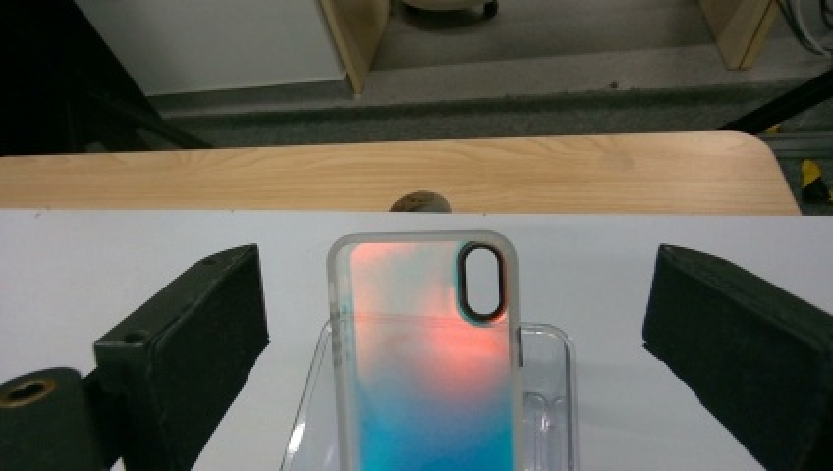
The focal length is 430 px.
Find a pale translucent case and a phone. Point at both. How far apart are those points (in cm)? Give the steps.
Pale translucent case: pixel (547, 371), depth ≈ 21.8 cm
Phone: pixel (423, 285), depth ≈ 16.4 cm
Gap in the image plane ≈ 8.2 cm
Depth gap = 21.8 - 16.4 = 5.4 cm
Total distance = √(gap in the image plane² + depth gap²) = √(8.2² + 5.4²) = 9.8 cm
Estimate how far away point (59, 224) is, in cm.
37.4
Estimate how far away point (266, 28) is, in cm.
130.9
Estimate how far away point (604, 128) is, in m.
1.200
